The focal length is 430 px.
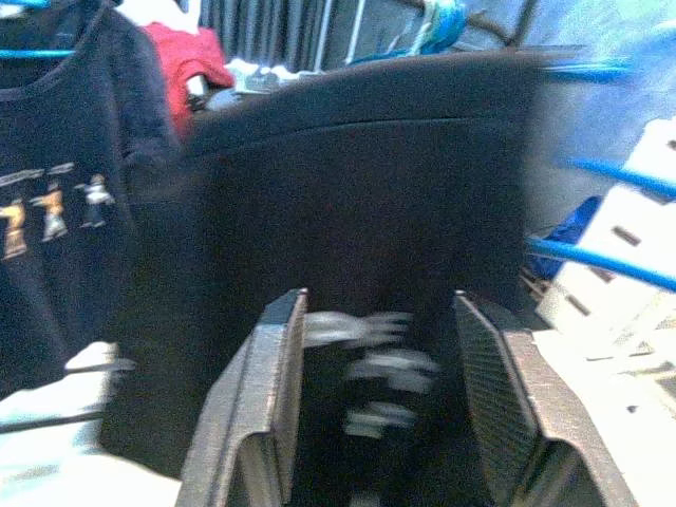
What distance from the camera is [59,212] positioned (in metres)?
0.534

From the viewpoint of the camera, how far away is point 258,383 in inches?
2.94

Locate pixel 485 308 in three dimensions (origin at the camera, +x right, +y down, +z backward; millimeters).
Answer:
(32, 14, -95)

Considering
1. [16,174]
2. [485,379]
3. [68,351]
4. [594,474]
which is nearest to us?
[594,474]

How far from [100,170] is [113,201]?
1.82 inches

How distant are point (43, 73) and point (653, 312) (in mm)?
1414

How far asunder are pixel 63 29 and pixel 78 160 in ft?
0.463

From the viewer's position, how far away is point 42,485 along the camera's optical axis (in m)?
0.770

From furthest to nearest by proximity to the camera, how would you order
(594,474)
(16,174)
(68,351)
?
(68,351) > (16,174) > (594,474)

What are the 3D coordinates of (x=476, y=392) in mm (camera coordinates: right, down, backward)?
(29, 31, -90)

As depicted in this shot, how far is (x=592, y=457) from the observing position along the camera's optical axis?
0.204 feet

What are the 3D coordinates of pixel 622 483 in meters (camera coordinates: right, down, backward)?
(0.040, 0.033, -0.060)

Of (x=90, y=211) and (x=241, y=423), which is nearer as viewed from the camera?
(x=241, y=423)

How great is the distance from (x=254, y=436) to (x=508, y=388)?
0.045 meters

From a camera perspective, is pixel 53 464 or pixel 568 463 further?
pixel 53 464

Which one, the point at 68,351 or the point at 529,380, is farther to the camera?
the point at 68,351

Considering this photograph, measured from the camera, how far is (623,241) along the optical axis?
120.5 centimetres

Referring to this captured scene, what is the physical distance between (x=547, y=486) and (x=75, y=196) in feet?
1.970

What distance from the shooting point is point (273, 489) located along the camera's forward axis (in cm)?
7.0

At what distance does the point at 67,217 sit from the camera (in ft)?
1.785

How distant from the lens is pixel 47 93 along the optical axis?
45.0 cm

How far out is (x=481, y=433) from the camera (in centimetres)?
8.6

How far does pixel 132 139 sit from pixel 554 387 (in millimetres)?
577
